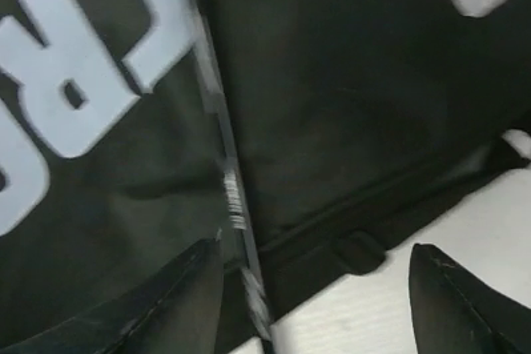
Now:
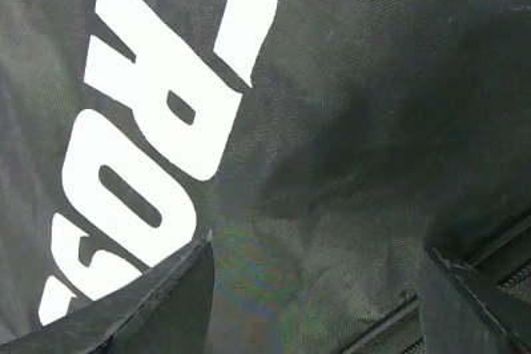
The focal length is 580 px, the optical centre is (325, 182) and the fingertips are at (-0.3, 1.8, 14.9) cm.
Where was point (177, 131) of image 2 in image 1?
[60, 112]
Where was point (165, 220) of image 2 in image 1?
[10, 186]
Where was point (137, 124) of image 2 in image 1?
[20, 98]
